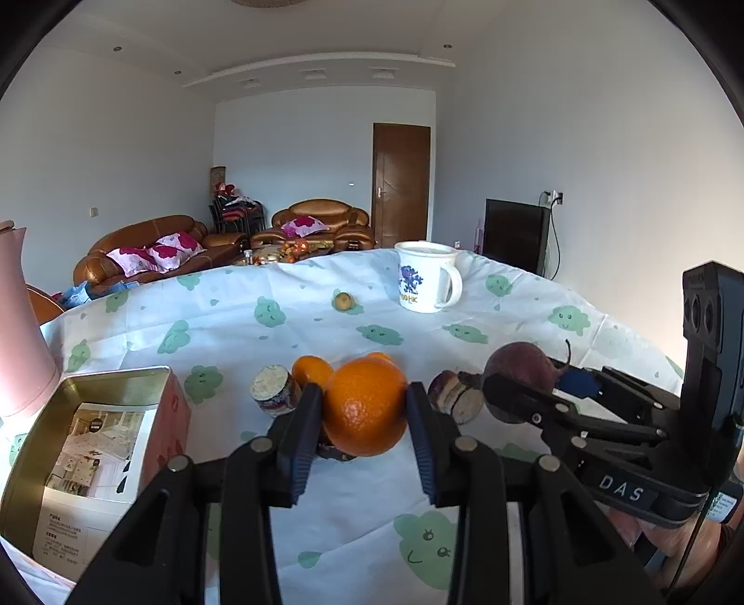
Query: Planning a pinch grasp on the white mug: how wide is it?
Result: 95 mm
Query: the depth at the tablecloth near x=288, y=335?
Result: 356 mm
